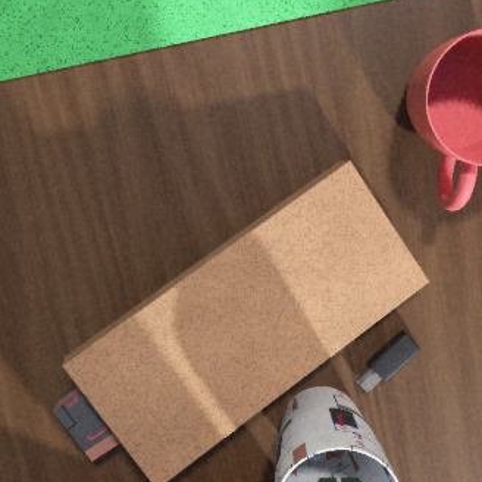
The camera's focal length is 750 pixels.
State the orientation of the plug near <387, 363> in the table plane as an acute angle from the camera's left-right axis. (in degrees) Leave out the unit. 44
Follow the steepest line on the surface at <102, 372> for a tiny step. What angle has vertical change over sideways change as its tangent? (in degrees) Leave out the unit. 12
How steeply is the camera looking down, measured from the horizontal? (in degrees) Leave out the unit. 79
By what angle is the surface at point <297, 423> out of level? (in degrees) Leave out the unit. 85
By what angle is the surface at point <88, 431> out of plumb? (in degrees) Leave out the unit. 90
